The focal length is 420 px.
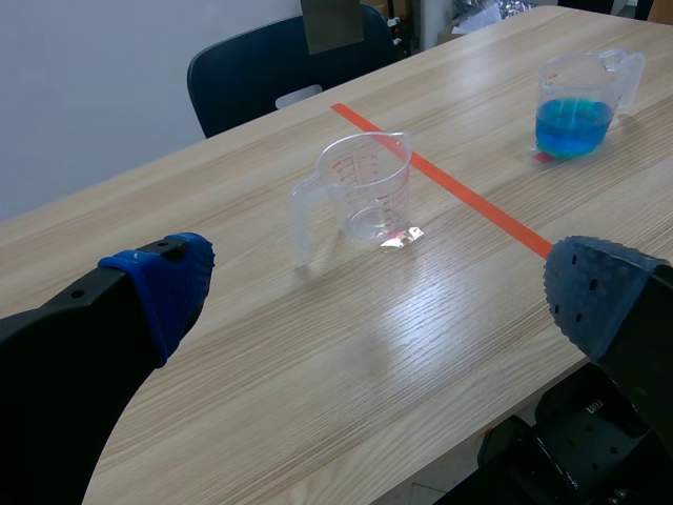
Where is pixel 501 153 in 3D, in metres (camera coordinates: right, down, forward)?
(0.201, -0.133, 0.514)

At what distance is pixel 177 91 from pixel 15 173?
55.0 centimetres

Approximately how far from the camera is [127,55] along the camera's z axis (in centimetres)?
108.9

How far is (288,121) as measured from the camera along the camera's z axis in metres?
0.673

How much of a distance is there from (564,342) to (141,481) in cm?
34.0

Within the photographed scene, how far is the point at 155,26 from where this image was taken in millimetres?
1160

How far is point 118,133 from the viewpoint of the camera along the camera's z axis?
1.089 m

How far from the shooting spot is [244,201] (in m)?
0.536

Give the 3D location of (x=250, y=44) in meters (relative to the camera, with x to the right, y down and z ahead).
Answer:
(-0.176, -0.424, 0.809)

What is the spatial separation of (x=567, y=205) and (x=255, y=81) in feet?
2.131

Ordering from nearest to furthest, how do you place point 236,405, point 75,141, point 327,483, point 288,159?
1. point 327,483
2. point 236,405
3. point 288,159
4. point 75,141

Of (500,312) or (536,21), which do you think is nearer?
(500,312)

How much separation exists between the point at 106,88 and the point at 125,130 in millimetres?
111

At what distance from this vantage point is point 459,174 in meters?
0.497

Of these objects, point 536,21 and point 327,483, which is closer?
point 327,483

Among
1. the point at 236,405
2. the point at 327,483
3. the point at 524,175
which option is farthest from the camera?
the point at 524,175

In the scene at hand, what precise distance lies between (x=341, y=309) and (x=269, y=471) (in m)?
0.149

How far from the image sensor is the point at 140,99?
1.140 meters

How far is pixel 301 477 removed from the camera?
11.32 inches

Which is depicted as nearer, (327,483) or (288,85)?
(327,483)

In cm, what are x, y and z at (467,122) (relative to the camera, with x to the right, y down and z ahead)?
(17.8, -19.2, 57.8)

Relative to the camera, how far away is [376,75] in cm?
74.5

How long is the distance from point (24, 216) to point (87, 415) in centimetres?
68.9
